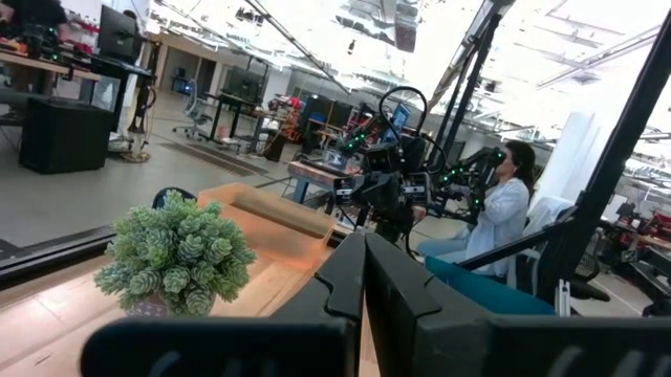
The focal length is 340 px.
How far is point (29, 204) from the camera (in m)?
2.165
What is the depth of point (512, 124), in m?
4.619
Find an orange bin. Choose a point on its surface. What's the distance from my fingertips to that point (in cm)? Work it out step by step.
Where the fingertips would meet: at (369, 250), depth: about 11.0 cm
Orange bin: at (287, 230), depth: about 77.0 cm
Ahead = object depth - fingertip depth = 77.0 - 11.0 = 66.0 cm
Right of the fingertips: about -12.4 cm
Down from the fingertips: about 7.0 cm
Distance = sqrt(ahead^2 + right^2 + down^2) = sqrt(66.0^2 + (-12.4)^2 + 7.0^2) = 67.5 cm
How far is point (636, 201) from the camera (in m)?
3.832
